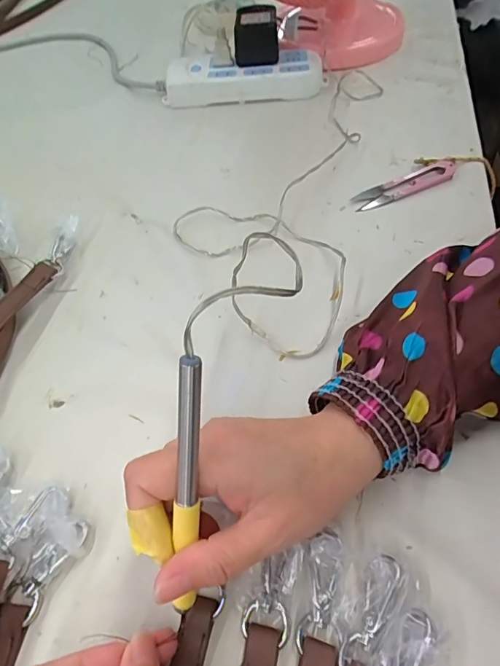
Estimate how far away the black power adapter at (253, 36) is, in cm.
53.4
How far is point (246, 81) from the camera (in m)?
0.520
